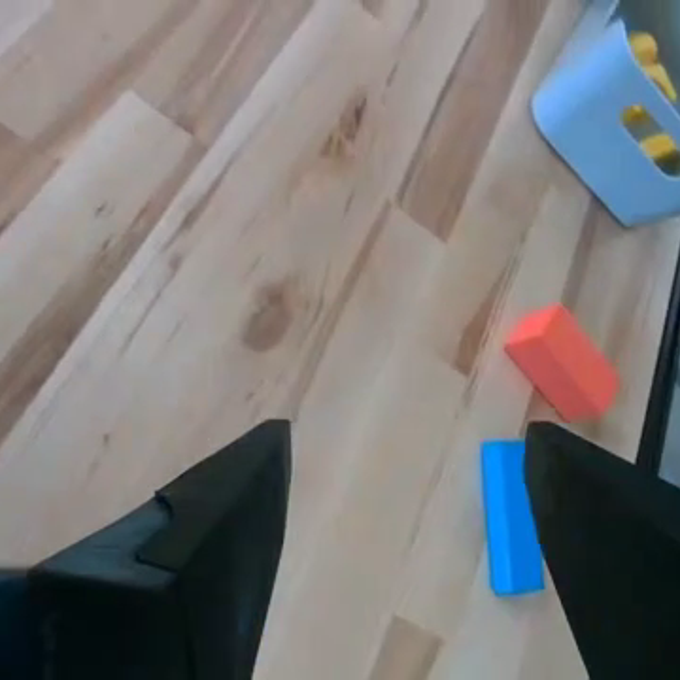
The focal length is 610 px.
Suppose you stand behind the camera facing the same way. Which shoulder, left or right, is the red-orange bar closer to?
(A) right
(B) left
A
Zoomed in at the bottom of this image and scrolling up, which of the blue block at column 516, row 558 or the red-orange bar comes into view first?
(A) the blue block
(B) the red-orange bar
A
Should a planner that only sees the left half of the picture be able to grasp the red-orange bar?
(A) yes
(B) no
B
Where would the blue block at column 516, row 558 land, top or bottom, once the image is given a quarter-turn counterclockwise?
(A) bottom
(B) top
B
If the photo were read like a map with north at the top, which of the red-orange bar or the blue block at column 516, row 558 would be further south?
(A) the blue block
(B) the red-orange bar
A
